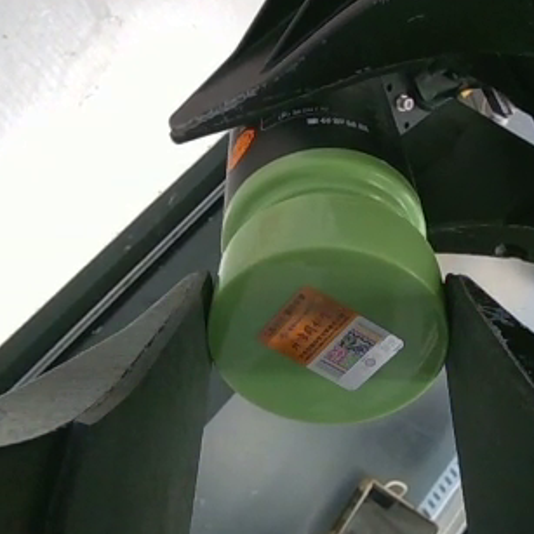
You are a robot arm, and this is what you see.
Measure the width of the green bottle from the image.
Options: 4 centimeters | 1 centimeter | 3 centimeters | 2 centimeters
4 centimeters
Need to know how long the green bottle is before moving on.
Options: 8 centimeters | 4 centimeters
8 centimeters
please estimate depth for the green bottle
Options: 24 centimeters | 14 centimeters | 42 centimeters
14 centimeters
